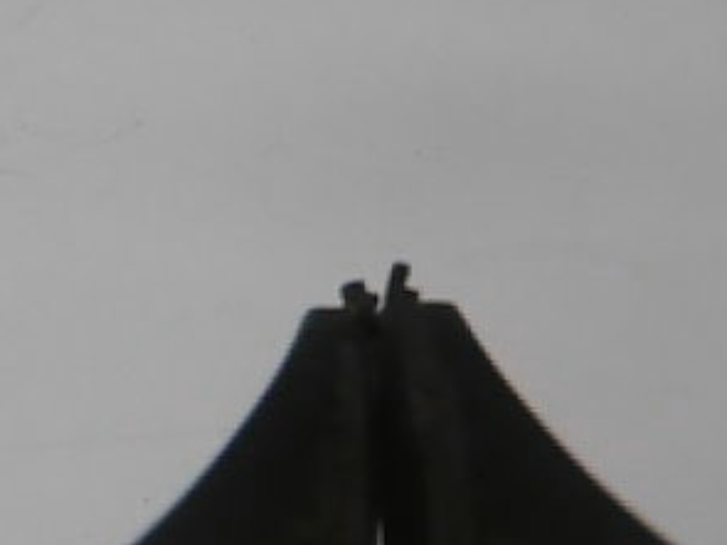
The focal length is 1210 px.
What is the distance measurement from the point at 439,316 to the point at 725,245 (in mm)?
264

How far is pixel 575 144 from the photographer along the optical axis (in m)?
0.381

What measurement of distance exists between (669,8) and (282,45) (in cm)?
13.5

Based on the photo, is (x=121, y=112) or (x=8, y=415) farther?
(x=121, y=112)

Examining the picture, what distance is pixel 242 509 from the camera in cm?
8.6

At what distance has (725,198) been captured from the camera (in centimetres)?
37.3

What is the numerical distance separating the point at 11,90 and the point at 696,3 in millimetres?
232

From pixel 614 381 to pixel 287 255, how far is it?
99 millimetres

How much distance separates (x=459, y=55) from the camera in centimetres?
39.5

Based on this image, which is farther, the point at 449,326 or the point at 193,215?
the point at 193,215

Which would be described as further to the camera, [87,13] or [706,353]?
[87,13]

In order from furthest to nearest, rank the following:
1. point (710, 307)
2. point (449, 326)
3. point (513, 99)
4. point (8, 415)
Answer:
point (513, 99)
point (710, 307)
point (8, 415)
point (449, 326)

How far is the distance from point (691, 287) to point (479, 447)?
278 mm

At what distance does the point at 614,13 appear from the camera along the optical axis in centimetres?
40.8

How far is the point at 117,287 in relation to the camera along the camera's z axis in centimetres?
34.8

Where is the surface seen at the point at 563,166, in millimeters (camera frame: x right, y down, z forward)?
(62, -33, 376)

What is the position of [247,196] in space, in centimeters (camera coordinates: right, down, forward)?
(-3.5, -2.3, 36.5)

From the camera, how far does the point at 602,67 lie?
1.299 feet

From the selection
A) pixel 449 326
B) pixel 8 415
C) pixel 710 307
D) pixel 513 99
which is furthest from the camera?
pixel 513 99

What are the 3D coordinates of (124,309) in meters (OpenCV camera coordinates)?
(-0.067, 0.010, 0.345)

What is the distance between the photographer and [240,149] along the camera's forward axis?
373mm

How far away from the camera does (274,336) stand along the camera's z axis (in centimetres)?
34.5

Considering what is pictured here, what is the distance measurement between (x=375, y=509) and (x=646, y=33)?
1.106ft
